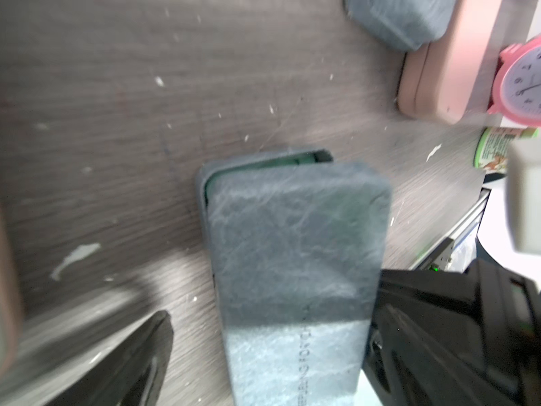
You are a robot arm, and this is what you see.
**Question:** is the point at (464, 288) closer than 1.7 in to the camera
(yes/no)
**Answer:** No

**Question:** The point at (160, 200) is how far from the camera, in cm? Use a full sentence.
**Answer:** Relative to the camera, the point at (160, 200) sits at a depth of 9.1 cm.

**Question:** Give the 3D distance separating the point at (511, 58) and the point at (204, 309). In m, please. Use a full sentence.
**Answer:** Going straight from the point at (511, 58) to the point at (204, 309) covers 0.441 m.

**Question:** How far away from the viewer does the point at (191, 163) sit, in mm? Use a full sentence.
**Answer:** Relative to the camera, the point at (191, 163) sits at a depth of 94 mm.

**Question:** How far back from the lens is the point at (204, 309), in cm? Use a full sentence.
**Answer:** The point at (204, 309) sits 12.2 cm from the camera.

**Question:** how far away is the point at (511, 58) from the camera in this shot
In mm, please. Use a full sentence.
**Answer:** In this image, the depth of the point at (511, 58) is roughly 281 mm.

